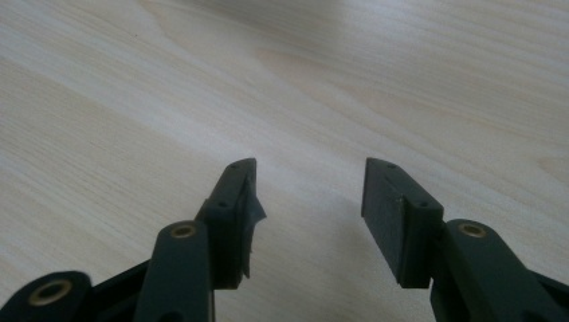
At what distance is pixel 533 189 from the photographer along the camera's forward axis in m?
0.130

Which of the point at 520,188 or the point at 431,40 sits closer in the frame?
the point at 520,188

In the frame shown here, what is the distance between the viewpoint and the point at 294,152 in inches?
5.62

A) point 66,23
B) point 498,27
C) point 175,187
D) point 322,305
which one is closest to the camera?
point 322,305

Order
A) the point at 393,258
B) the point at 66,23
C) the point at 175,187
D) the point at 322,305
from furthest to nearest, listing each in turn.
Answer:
the point at 66,23
the point at 175,187
the point at 322,305
the point at 393,258

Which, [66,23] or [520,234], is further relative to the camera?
[66,23]

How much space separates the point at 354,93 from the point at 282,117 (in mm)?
40

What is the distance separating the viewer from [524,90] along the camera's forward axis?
5.78 inches

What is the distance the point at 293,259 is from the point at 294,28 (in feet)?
0.414

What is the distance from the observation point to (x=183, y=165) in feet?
0.472

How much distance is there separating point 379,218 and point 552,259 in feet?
0.301

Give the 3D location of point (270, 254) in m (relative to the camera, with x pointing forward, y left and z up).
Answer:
(0.128, 0.006, -0.041)

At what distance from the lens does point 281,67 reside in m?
0.160

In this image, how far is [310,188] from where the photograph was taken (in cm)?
13.6

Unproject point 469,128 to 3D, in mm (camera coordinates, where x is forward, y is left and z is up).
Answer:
(142, -90, 16)

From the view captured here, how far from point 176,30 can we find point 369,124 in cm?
12.5

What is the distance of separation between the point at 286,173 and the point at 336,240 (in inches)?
1.49

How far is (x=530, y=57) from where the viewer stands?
153 mm

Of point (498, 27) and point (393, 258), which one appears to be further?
point (498, 27)

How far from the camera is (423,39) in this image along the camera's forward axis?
16.0 centimetres

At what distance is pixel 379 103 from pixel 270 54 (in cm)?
6.5

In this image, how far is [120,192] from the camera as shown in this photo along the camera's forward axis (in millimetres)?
141

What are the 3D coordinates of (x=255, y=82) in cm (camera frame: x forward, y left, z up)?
(15.7, 1.5, 4.2)
